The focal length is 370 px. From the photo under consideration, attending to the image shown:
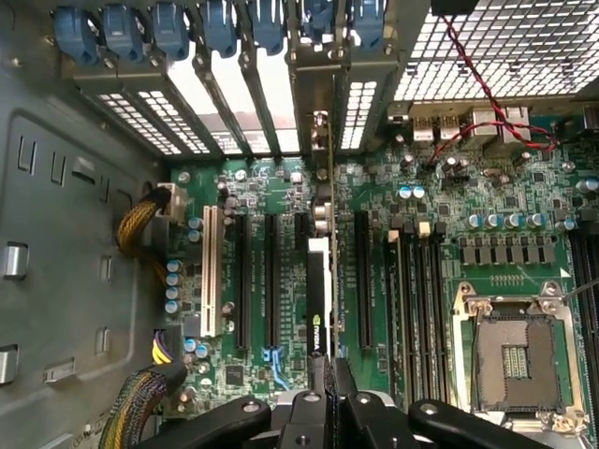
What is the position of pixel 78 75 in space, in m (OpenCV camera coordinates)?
(-0.097, -0.068, 0.161)

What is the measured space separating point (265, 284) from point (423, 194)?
0.403 feet

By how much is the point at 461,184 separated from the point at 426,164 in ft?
0.106

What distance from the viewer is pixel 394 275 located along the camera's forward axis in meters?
0.242

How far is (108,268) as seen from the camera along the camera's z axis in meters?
0.200

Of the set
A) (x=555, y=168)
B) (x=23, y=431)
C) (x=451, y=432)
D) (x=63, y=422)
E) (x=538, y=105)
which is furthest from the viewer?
(x=555, y=168)

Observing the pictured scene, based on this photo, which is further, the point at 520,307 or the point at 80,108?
the point at 520,307

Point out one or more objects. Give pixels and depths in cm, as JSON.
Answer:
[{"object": "gpu", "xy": [320, 282], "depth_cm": 17.9}, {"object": "motherboard", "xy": [487, 196], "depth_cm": 25.3}]

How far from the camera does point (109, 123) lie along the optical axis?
0.201 m

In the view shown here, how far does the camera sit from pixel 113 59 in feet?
0.525

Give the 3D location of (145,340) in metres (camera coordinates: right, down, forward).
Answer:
(-0.098, 0.071, 0.235)

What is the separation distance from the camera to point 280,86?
177 millimetres

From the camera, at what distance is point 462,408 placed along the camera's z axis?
231 mm

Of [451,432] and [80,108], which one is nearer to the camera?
[451,432]

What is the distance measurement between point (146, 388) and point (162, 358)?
1.58 inches

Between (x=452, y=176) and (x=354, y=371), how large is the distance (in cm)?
14.6

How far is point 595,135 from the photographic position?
0.247m

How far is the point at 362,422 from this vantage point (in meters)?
0.092
